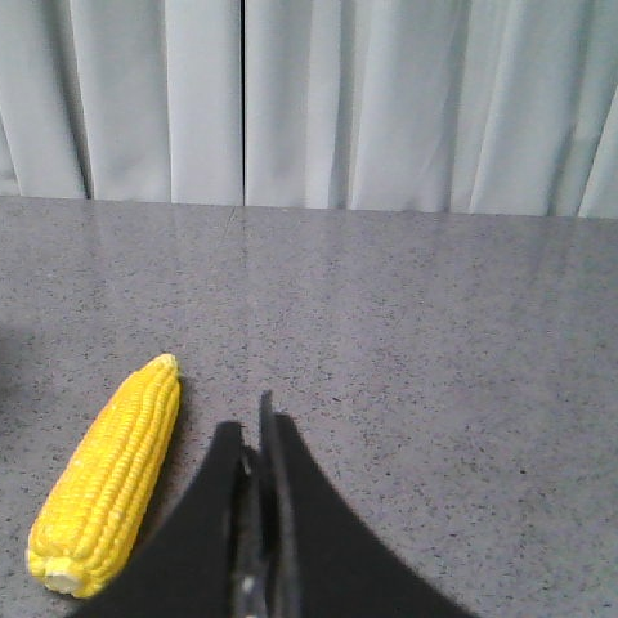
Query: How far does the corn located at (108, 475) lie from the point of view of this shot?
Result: I'd say 33.6 centimeters.
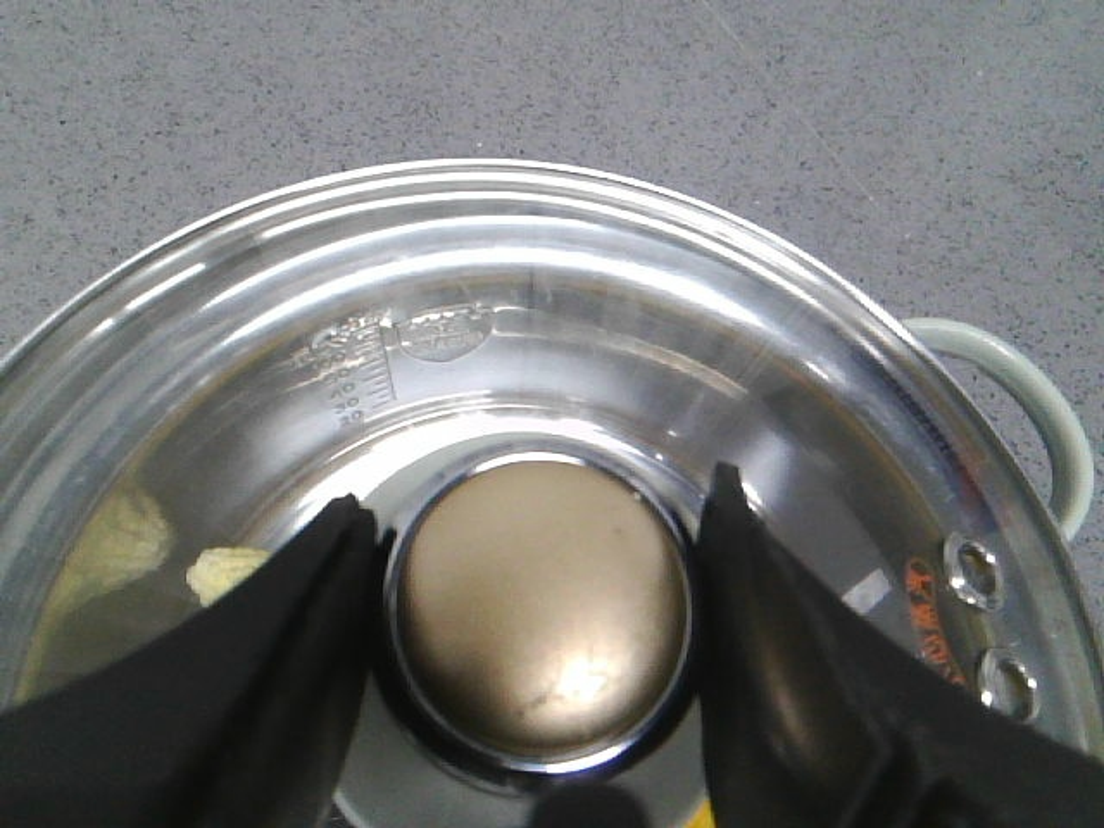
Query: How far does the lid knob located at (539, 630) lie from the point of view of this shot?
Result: I'd say 10.5 centimeters.
